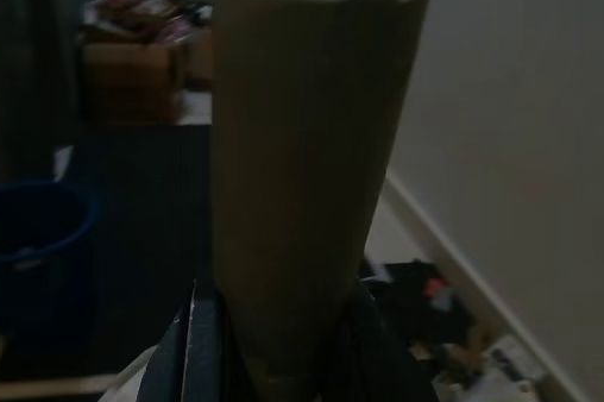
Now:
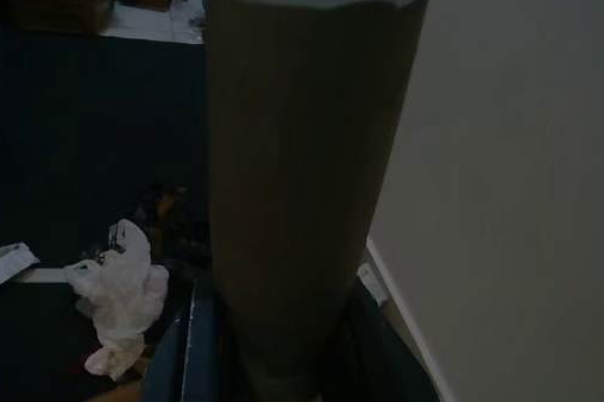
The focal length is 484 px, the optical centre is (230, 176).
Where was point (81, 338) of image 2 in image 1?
out of view
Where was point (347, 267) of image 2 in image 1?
on the gripper
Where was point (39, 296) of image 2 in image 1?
hidden
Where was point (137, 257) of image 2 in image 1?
hidden
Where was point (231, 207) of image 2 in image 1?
on the gripper
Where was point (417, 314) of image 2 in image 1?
[593, 391]
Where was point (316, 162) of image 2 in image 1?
on the gripper
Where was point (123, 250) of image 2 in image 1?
hidden
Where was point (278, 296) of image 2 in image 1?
on the gripper
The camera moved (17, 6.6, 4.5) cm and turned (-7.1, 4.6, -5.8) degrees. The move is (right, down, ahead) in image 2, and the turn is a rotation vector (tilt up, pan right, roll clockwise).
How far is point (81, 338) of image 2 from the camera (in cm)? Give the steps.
Match in image 1: out of view, so can't triangulate
Estimated depth ≈ 81.5 cm
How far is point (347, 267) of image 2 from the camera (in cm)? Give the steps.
Match in image 1: it moves with the camera, so can't triangulate
Estimated depth ≈ 7.4 cm
